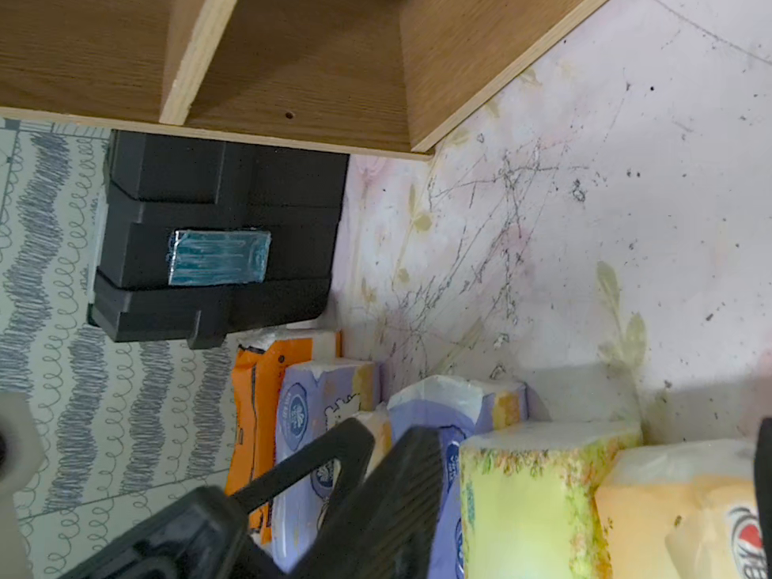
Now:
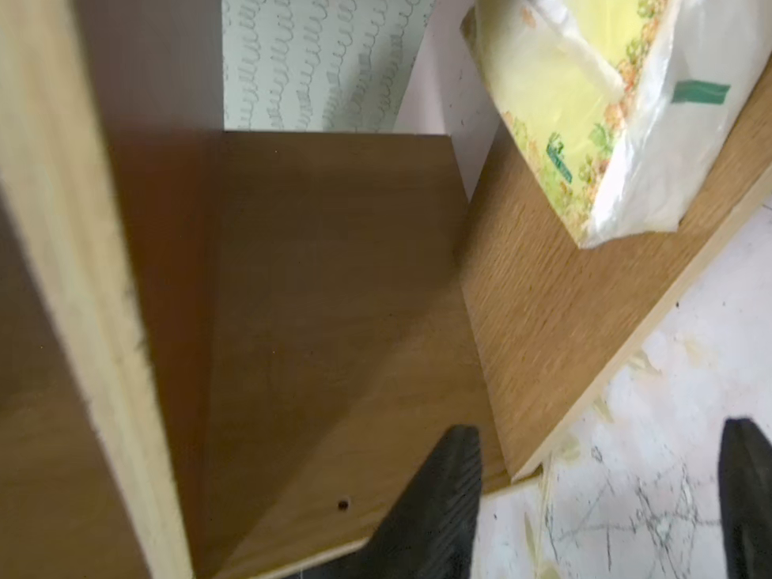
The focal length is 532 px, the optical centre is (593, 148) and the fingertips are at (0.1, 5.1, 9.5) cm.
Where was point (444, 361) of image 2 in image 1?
[377, 58]
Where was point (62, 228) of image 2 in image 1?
out of view
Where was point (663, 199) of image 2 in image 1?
out of view
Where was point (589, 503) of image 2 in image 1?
[466, 169]
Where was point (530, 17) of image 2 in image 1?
out of view
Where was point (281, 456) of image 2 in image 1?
[246, 67]
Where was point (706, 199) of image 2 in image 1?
out of view
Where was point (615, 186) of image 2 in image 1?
out of view
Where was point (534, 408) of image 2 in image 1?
[443, 98]
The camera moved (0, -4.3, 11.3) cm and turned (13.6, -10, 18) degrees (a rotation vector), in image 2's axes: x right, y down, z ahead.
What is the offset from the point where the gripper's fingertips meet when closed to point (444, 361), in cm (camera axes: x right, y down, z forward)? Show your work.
In image 1: (377, 58)
Lens distortion: small, but non-square pixels can throw off triangulation
Estimated depth ~ 32.8 cm
Right of the camera ~ -9.2 cm
Down from the camera ~ 12.3 cm
Offset = (right, down, depth) - fingertips = (-9.2, 12.3, 32.8) - (0.1, 5.1, 9.5) = (-9.3, 7.2, 23.3) cm
Would closing now pinch that exact spot? no
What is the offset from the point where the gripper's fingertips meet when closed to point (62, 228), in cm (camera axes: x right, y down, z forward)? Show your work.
In image 1: out of view, so can't triangulate
Estimated depth ~ 7.8 cm
Right of the camera = (x - centre x) * depth / focal length = (62 - 593) * 7.8 / 532 = -7.8 cm
Down from the camera = (y - centre y) * depth / focal length = (228 - 148) * 7.8 / 532 = 1.2 cm
Offset = (right, down, depth) - fingertips = (-7.8, 1.2, 7.8) - (0.1, 5.1, 9.5) = (-7.9, -3.9, -1.7) cm
Would closing now pinch that exact spot? no
